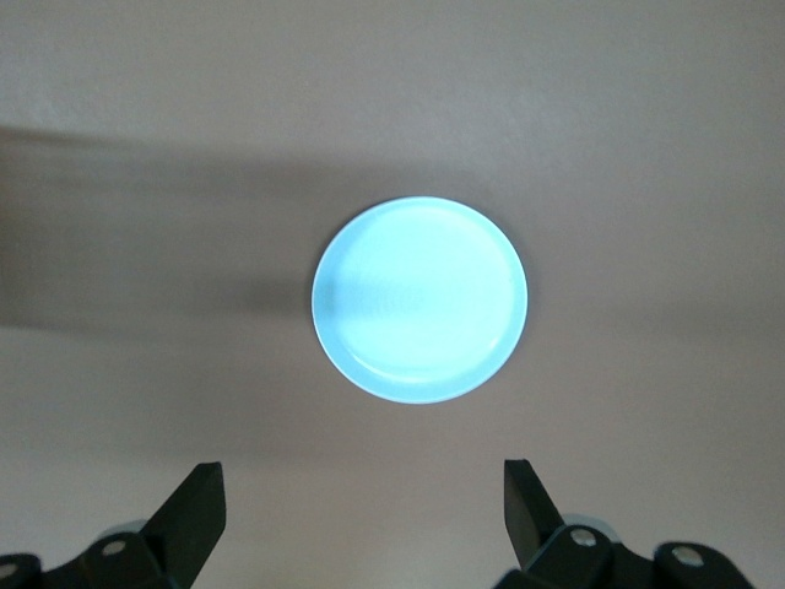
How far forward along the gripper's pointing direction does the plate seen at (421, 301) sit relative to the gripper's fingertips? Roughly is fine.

0.25 meters in the pointing direction.

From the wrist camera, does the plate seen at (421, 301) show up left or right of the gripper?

Right, no doubt.

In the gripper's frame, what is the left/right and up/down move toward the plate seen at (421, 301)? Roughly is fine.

You'd move 0.04 meters right and 0.03 meters up.

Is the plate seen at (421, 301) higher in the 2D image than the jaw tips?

Yes.

